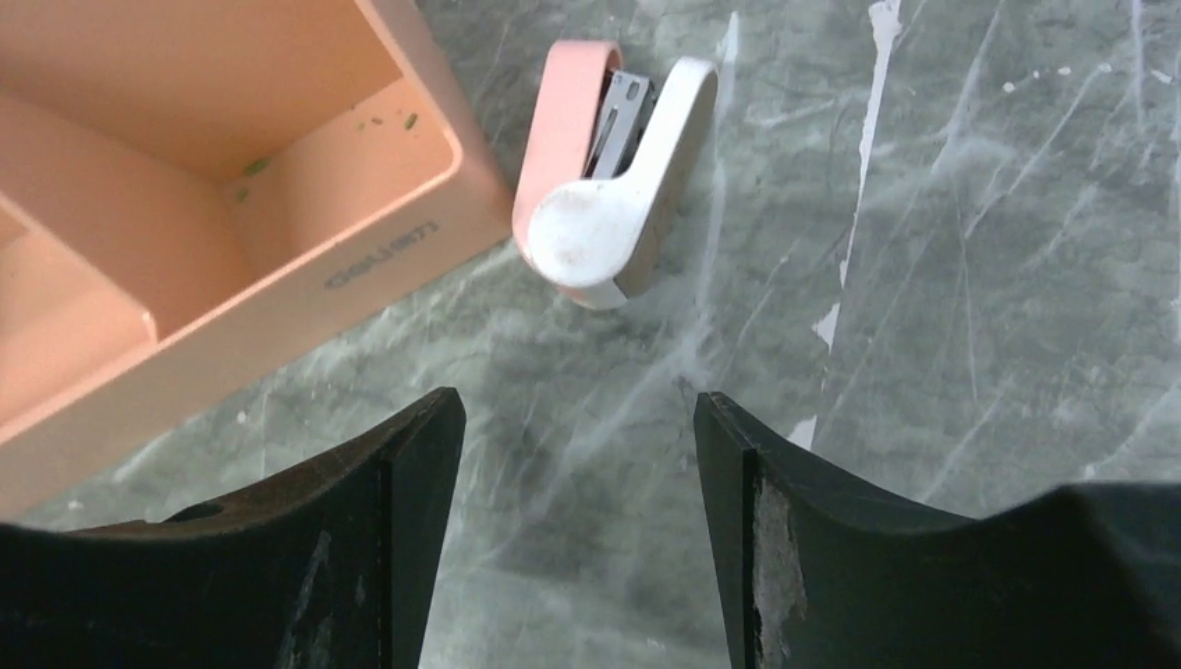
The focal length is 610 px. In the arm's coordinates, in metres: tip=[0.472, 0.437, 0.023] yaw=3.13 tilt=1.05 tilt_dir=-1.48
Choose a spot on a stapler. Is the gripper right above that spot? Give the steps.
Stapler: pixel (617, 135)
Where the gripper would land: (587, 409)
Error right in the image ≈ 0.012 m
Error up in the image ≈ 0.064 m
Image right, in the arm's axes = (cos(yaw), sin(yaw)) = (cos(3.13), sin(3.13)) = (-1.000, 0.012)
Image up, in the arm's axes = (-sin(yaw), cos(yaw)) = (-0.012, -1.000)
Move = error right · image right + error up · image up = 0.012 · (-1.000, 0.012) + 0.064 · (-0.012, -1.000) = (-0.013, -0.064) m
Goal = tip + move = (0.472, 0.437) + (-0.013, -0.064) = (0.459, 0.373) m
Distance to move = √((-0.013)² + (-0.064)²) = 0.065 m
Lined up (within 0.02 m)? 0.065 ≥ 0.02, so no
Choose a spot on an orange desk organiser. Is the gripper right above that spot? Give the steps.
Orange desk organiser: pixel (252, 181)
Where the gripper would land: (587, 409)
Error right in the image ≈ -0.104 m
Error up in the image ≈ 0.070 m
Image right, in the arm's axes = (cos(yaw), sin(yaw)) = (cos(3.13), sin(3.13)) = (-1.000, 0.012)
Image up, in the arm's axes = (-sin(yaw), cos(yaw)) = (-0.012, -1.000)
Move = error right · image right + error up · image up = -0.104 · (-1.000, 0.012) + 0.070 · (-0.012, -1.000) = (0.103, -0.071) m
Goal = tip + move = (0.472, 0.437) + (0.103, -0.071) = (0.575, 0.366) m
Distance to move = √(0.103² + (-0.071)²) = 0.125 m
Lined up (within 0.02 m)? 0.125 ≥ 0.02, so no
